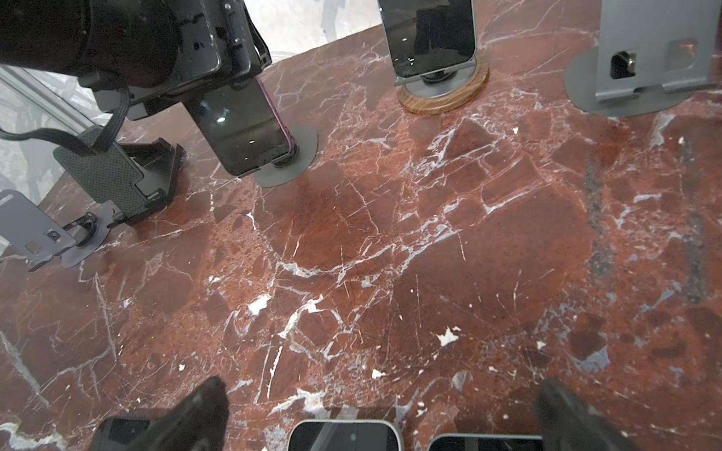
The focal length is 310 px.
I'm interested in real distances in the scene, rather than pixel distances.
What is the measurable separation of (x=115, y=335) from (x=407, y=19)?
1.264 feet

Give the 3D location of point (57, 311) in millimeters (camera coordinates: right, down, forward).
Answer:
(-352, 93, 384)

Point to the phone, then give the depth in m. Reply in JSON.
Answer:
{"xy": [245, 128], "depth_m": 0.284}

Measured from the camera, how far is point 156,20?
187 mm

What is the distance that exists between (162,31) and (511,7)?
1.107 feet

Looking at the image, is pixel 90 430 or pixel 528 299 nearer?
pixel 528 299

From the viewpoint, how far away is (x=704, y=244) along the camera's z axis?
162 mm

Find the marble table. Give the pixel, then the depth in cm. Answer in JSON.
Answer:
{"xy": [424, 247], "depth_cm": 23.1}

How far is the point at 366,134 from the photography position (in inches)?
12.60

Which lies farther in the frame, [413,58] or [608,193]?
[413,58]

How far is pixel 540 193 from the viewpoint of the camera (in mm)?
214

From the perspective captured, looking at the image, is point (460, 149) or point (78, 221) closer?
point (460, 149)

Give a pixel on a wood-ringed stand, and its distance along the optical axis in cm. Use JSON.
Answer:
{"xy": [444, 89], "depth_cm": 29.3}

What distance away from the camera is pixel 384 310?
0.723 feet

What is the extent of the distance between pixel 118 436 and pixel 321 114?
0.33m

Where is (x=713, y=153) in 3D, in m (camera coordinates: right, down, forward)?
(0.220, -0.042, 0.181)

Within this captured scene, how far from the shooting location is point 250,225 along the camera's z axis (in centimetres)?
32.2

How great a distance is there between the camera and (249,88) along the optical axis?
0.27 meters

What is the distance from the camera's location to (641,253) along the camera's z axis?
17.2cm

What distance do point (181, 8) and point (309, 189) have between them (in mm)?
161
